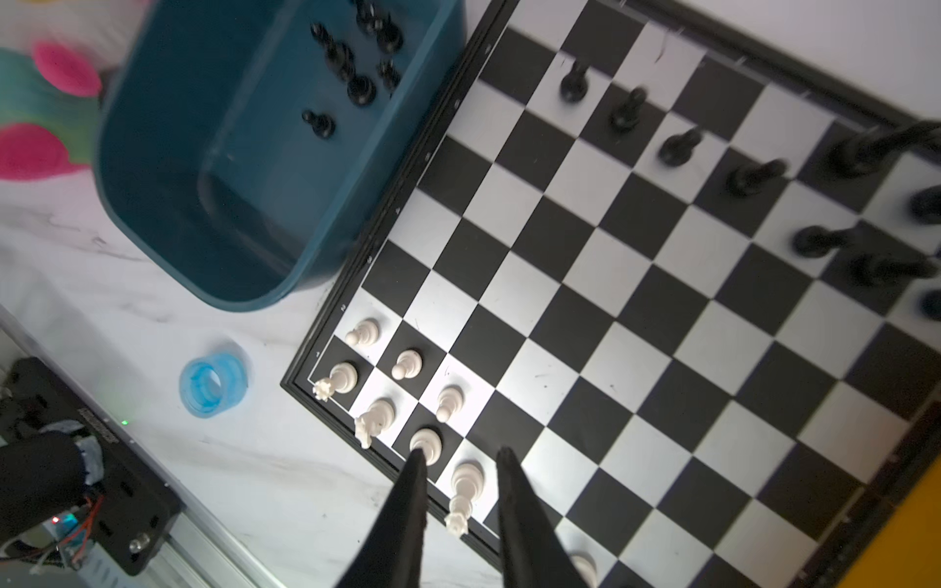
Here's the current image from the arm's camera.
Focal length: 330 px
**Question:** Suppose the board at (704, 388) moved straight down the image without any sideways drift. Would it end up in the left half of the frame?
**Answer:** No

**Question:** Annotating this image, I draw a line starting at the gripper and ending at the black chessmen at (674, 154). Does it head left or right?
**Answer:** Right

